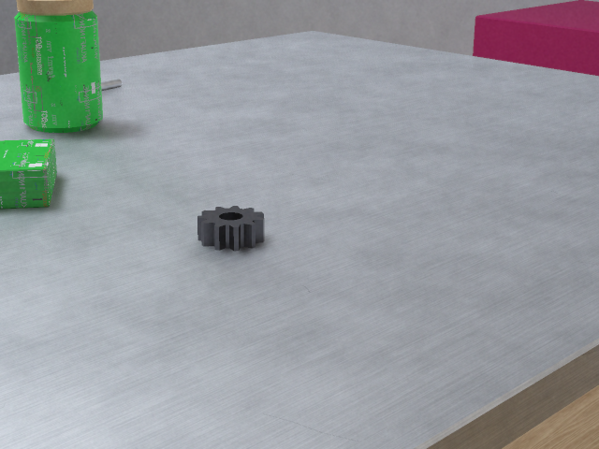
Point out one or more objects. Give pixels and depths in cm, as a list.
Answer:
- jar (59, 65): 90.1 cm

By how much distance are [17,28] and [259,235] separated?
386mm

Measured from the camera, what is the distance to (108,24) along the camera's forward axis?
14.773 feet

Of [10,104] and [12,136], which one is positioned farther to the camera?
[10,104]

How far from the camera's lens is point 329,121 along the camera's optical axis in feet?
3.22

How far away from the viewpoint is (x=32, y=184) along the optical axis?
716 mm

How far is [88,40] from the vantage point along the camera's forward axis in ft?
2.99

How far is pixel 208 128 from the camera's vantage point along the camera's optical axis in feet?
3.11

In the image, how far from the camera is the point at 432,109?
1031 millimetres

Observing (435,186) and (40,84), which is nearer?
(435,186)

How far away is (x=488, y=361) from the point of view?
1.646ft

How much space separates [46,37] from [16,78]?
0.29 m

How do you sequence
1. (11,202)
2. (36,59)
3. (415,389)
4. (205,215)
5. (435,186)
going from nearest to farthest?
(415,389)
(205,215)
(11,202)
(435,186)
(36,59)

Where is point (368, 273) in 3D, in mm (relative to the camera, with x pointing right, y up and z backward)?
(42, -30, -610)

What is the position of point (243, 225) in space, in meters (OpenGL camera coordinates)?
(-0.036, -0.001, -0.646)

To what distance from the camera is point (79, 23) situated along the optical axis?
898 mm

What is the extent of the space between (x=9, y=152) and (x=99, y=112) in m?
0.20
